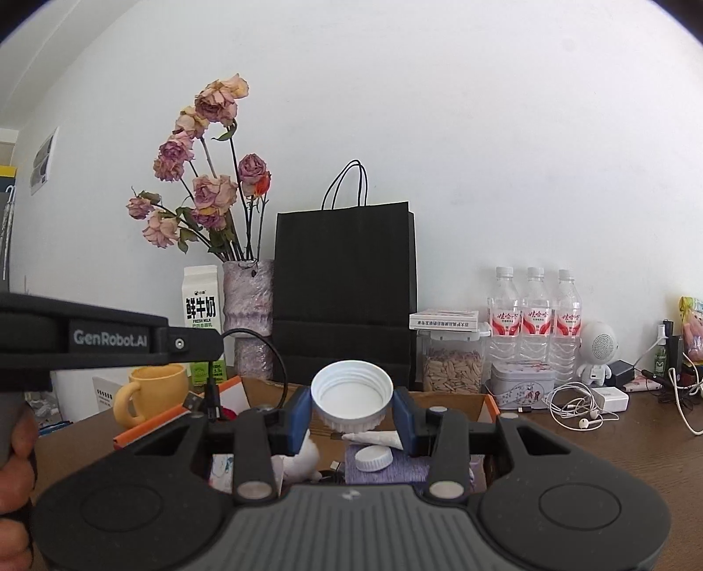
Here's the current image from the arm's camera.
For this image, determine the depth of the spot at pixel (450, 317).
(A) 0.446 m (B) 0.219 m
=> A
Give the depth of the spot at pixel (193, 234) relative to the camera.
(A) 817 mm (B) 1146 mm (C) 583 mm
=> C
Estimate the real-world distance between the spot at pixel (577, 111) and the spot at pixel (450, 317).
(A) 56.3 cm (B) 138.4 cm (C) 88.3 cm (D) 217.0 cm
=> A
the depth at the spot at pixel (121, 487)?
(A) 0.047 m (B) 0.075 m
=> A
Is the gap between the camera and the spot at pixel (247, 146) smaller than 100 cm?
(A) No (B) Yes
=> B
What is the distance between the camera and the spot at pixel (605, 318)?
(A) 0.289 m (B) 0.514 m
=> B
